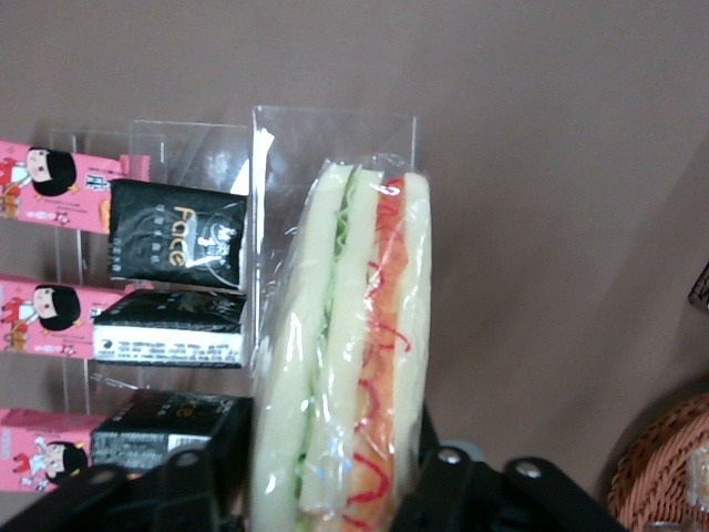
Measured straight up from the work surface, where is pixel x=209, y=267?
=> Approximately 12.1 centimetres
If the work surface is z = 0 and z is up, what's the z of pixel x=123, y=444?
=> Approximately 14.6 centimetres
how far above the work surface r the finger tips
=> Approximately 20.6 centimetres
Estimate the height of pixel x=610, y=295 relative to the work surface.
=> Approximately 0.0 centimetres
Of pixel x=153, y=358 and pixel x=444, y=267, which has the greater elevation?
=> Pixel x=153, y=358
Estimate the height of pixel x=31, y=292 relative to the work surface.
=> Approximately 6.8 centimetres
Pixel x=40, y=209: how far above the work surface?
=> Approximately 6.8 centimetres
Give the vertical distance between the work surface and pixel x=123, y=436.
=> Approximately 14.6 centimetres
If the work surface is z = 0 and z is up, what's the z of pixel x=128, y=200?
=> Approximately 12.1 centimetres
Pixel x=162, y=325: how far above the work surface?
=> Approximately 14.3 centimetres
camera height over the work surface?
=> Approximately 35.1 centimetres
